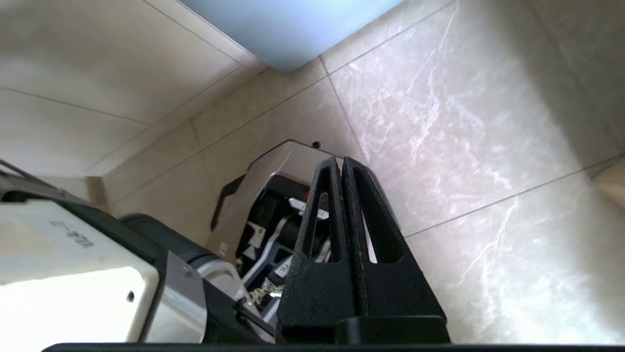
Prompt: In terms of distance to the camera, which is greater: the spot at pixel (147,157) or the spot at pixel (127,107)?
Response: The spot at pixel (147,157) is more distant.

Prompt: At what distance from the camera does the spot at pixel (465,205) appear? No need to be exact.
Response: It's 94 cm away.

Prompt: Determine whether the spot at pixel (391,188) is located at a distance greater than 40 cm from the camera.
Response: yes

